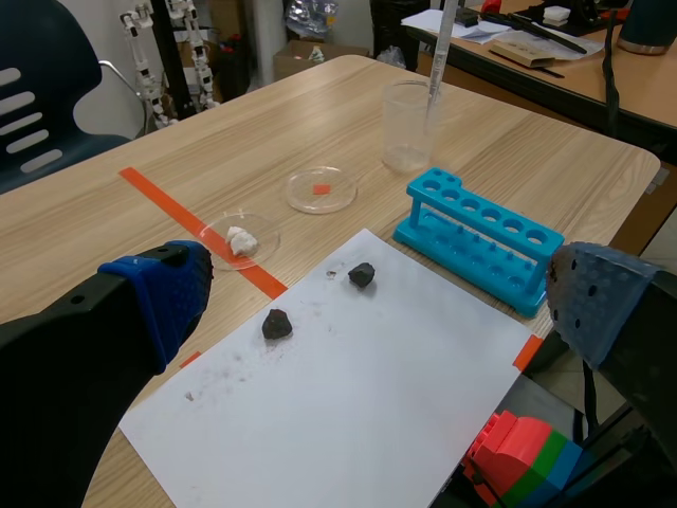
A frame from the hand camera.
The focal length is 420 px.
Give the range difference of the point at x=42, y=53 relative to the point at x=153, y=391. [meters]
0.624 m.
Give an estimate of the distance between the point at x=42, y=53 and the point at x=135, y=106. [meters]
1.018 m.
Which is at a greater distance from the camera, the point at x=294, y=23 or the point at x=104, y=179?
The point at x=294, y=23.
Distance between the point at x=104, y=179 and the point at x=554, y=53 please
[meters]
0.926 m.
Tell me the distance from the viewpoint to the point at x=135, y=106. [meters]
1.917 m.
